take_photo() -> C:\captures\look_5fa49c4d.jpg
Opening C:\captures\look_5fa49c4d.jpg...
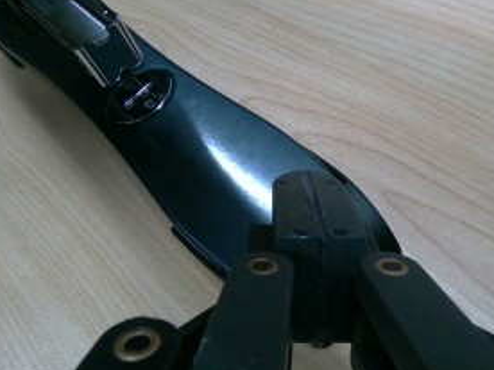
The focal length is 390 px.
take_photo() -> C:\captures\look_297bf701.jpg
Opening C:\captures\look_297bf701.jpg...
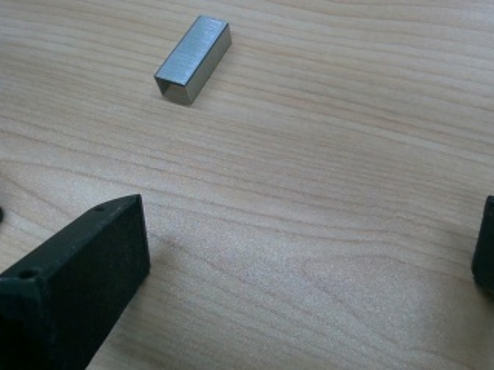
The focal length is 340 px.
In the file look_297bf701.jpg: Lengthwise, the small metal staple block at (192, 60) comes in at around 37 mm.
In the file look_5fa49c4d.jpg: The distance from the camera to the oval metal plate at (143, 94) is 147 mm.
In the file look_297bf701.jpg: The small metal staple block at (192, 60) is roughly 15 mm across.
